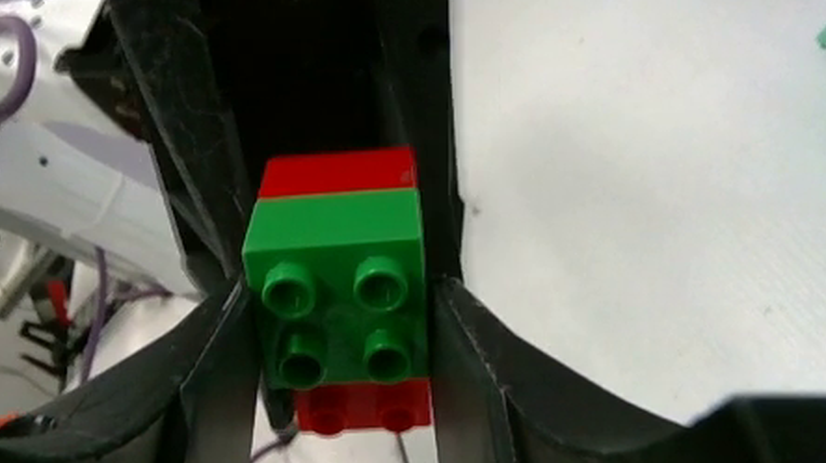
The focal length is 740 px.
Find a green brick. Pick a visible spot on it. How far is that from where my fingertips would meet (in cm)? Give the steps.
Where the fingertips would meet: at (343, 287), depth ≈ 14.9 cm
Green brick: at (332, 261), depth ≈ 12.8 cm
Ahead = object depth − fingertip depth = 12.8 − 14.9 = -2.1 cm
Right of the fingertips ≈ -0.2 cm
Down from the fingertips ≈ -0.7 cm
Straight-line distance = √(ahead² + right² + down²) = √((-2.1)² + (-0.2)² + (-0.7)²) = 2.2 cm
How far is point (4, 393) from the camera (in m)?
2.763
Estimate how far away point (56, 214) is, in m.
0.528
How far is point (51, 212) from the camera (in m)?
0.525
